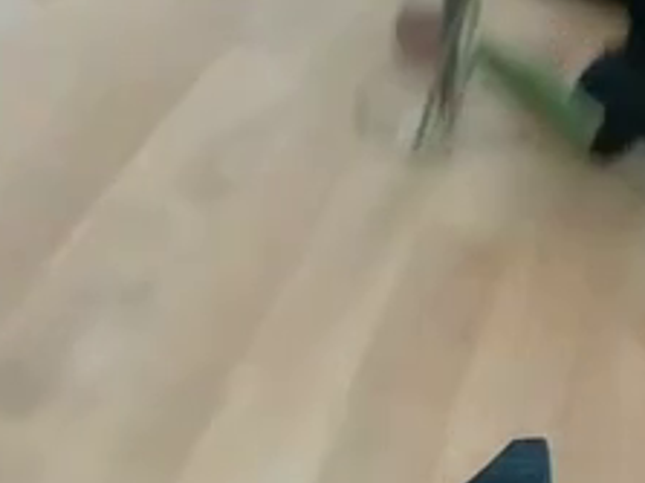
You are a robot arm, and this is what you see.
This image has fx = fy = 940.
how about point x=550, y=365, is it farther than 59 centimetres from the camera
no
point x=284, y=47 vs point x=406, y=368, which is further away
point x=284, y=47
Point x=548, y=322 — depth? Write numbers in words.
forty-seven centimetres
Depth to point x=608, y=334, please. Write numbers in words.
forty-seven centimetres
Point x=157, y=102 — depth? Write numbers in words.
fifty-three centimetres
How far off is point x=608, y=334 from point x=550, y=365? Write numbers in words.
four centimetres
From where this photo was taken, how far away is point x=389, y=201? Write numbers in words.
fifty-one centimetres
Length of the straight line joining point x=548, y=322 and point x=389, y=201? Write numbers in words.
eleven centimetres
